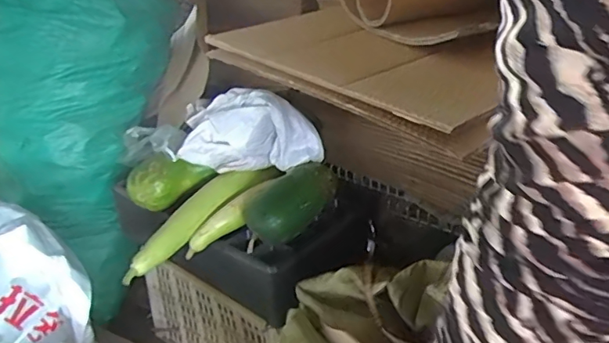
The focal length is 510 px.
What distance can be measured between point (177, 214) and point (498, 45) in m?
0.809

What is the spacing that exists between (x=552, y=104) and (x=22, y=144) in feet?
3.869

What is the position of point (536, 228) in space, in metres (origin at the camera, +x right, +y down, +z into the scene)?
(0.113, 0.028, 0.252)

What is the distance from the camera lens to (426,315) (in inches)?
28.02

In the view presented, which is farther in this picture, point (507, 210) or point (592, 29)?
point (507, 210)

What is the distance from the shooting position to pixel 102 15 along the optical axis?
1.177m

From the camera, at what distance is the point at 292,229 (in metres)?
0.919

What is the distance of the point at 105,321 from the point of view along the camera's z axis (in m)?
1.277

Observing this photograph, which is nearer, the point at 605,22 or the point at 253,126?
the point at 605,22

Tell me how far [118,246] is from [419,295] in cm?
85.6

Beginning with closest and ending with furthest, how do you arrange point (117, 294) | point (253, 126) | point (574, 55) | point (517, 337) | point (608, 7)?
point (608, 7), point (574, 55), point (517, 337), point (253, 126), point (117, 294)

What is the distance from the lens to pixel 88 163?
1219mm

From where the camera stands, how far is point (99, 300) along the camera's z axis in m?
1.259

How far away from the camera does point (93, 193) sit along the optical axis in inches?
49.19

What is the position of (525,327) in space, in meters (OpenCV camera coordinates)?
(0.133, 0.094, 0.310)

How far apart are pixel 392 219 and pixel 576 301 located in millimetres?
1347

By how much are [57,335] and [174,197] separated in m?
0.319

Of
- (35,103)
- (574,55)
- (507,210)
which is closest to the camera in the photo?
(574,55)

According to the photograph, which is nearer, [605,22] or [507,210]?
[605,22]

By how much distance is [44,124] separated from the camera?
1140mm

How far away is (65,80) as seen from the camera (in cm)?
114.2

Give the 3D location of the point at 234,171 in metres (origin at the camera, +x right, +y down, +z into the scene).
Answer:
(-0.141, 0.001, 1.035)

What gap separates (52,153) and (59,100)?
0.403 ft
